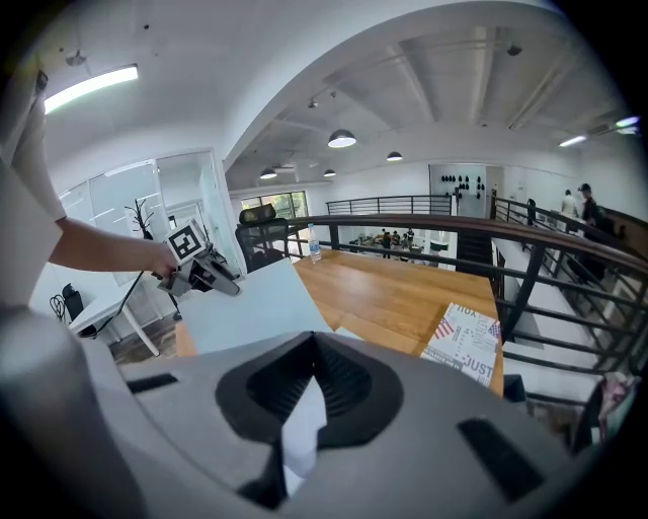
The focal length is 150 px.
**Question:** What is the distance between the folder at pixel [243, 299] and the spot at pixel [404, 136], measured point to point? [m] Return JSON.
**Answer:** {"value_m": 6.94}

**Question:** Please give distance of the spot at pixel [247, 155] from the spot at pixel [203, 265]. [m] Return JSON.
**Answer:** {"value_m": 6.01}

**Question:** At what distance from the camera does the folder at pixel [243, 299] appear? [m] Return JSON.
**Answer:** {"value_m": 0.36}

**Question:** What's the range from the camera to the spot at pixel [404, 136]? [m] Return JSON.
**Answer:** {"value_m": 4.27}

**Question:** I want the one farther from the camera, the spot at pixel [203, 265] or the spot at pixel [444, 156]. Return JSON.
**Answer:** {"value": "spot at pixel [444, 156]"}

**Question:** Estimate, in the real 3D scene, the distance from the spot at pixel [362, 207] to the spot at pixel [191, 224]. [m] Return JSON.
**Answer:** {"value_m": 7.47}

